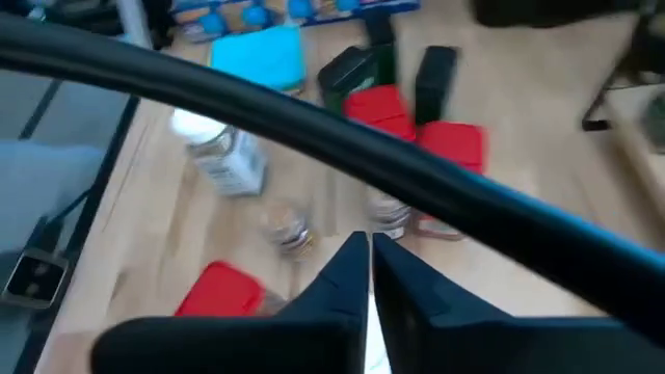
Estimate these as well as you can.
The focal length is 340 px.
Q1. Tell me which of the surface at (487, 310) and the surface at (535, 310) is more distant from the lens.
A1. In terms of distance to the camera, between the surface at (487, 310) and the surface at (535, 310) the larger belongs to the surface at (535, 310).

Q2. The surface at (123, 261) — depth?
A2. The z-distance from the camera to the surface at (123, 261) is 34.1 cm.

Q3. Tell me the distance between the camera and the surface at (290, 54).
A3. The camera's distance to the surface at (290, 54) comes out to 44.1 cm.

Q4. Find the distance between the surface at (290, 54) and the surface at (535, 310).
A4. In the real scene, the surface at (290, 54) and the surface at (535, 310) are separated by 39.1 cm, point to point.

Q5. Find the distance between the surface at (403, 355) and the camera.
A5. The camera's distance to the surface at (403, 355) comes out to 7.0 cm.

Q6. The surface at (216, 20) vs the surface at (595, 199), which is nearer the lens?
A6. For the surface at (216, 20) versus the surface at (595, 199), closer to the camera is the surface at (595, 199).

Q7. So how far is the surface at (403, 355) from the surface at (123, 261)?
A7. From the surface at (403, 355) to the surface at (123, 261) it is 35.9 cm.

